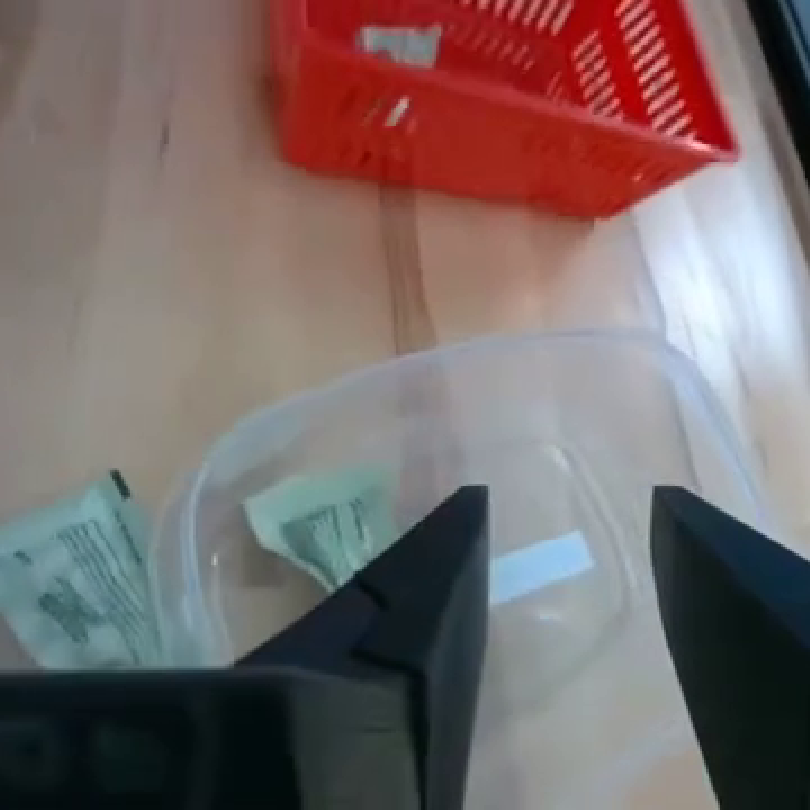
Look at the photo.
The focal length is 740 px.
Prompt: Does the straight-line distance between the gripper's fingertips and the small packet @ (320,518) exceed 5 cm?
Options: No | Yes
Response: Yes

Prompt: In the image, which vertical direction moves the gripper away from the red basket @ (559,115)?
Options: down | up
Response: down

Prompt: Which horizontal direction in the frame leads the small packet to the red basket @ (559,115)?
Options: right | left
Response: right

